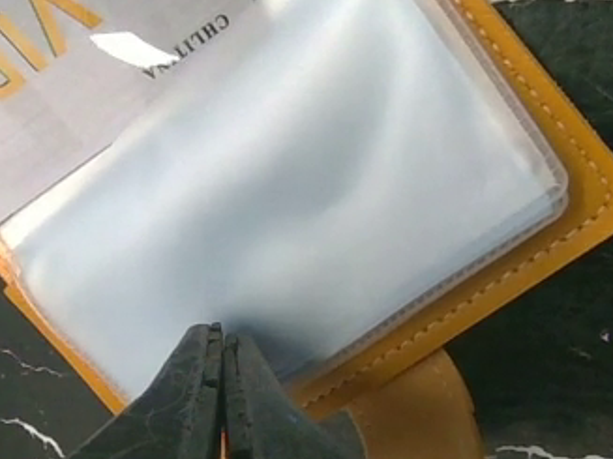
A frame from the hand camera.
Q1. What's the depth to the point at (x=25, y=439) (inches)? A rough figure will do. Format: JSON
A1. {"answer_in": 7}

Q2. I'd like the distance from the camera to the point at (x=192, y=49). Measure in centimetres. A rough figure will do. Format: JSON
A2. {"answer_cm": 13}

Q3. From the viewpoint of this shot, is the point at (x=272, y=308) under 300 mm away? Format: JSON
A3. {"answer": true}

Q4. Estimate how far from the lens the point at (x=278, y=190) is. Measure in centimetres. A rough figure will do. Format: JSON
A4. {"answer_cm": 14}

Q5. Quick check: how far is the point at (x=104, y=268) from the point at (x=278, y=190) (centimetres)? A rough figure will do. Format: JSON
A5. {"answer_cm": 4}

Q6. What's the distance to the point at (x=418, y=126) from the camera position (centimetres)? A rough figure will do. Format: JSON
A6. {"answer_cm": 13}

